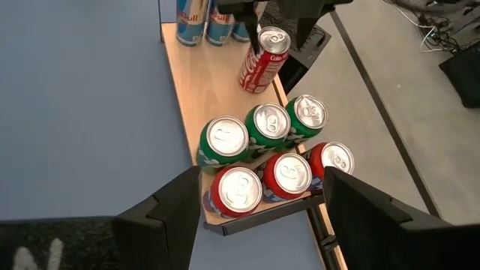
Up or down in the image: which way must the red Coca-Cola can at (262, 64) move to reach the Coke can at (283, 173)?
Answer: Down.
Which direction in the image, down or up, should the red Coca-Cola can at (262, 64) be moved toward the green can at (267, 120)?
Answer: Down.
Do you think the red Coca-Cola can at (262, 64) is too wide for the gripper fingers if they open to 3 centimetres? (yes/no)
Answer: Yes.
